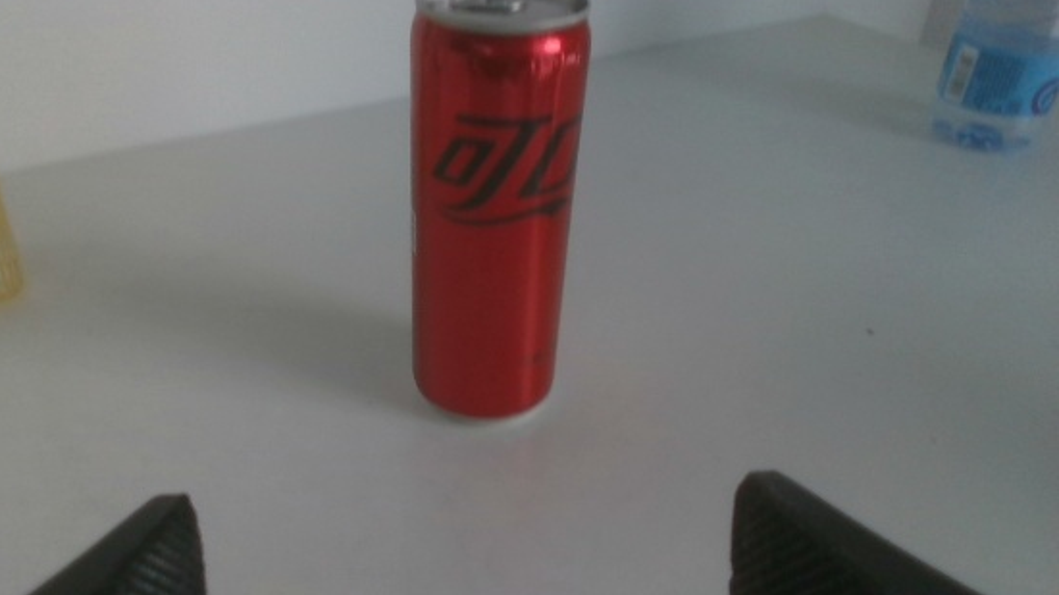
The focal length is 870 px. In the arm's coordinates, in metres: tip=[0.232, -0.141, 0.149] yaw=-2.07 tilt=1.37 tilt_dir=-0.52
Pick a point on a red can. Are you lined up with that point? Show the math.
Red can: pixel (501, 27)
Going straight down, the gripper lands: below the image
Gap right in the image ≈ 0.013 m
Gap up in the image ≈ 0.166 m
Image right, in the arm's axes = (cos(yaw), sin(yaw)) = (cos(-2.07), sin(-2.07)) = (-0.479, -0.878)
Image up, in the arm's axes = (-sin(yaw), cos(yaw)) = (0.878, -0.479)
Move = gap right * image right + gap up * image up = 0.013 * (-0.479, -0.878) + 0.166 * (0.878, -0.479) = (0.140, -0.091) m
Goal = tip + move = (0.232, -0.141) + (0.140, -0.091) = (0.372, -0.232) m
Length of the move = sqrt(0.140^2 + (-0.091)^2) = 0.167 m
Lined up (within 0.02 m)? 0.167 >= 0.02, so no
